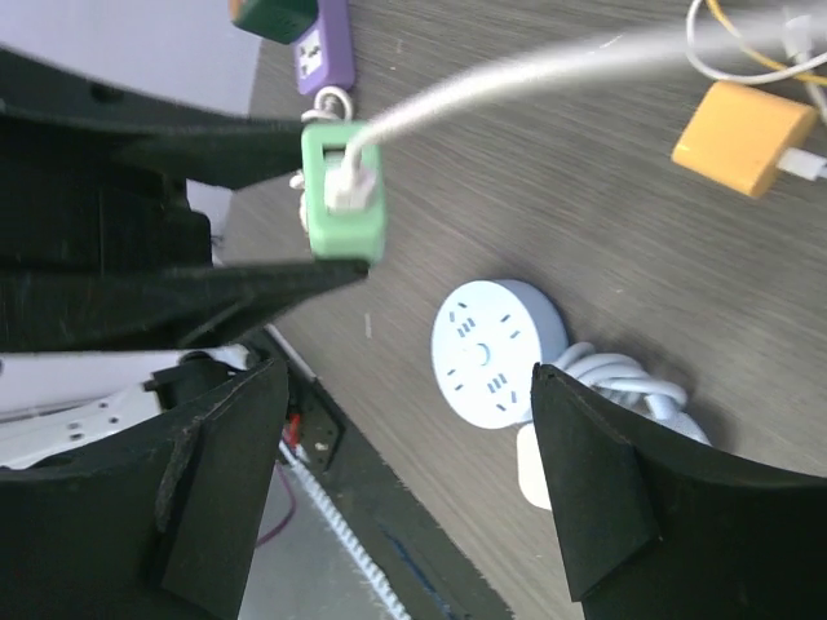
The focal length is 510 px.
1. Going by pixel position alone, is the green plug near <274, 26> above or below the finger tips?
above
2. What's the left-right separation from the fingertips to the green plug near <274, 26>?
left: 124 mm
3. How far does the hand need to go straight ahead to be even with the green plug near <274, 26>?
395 mm
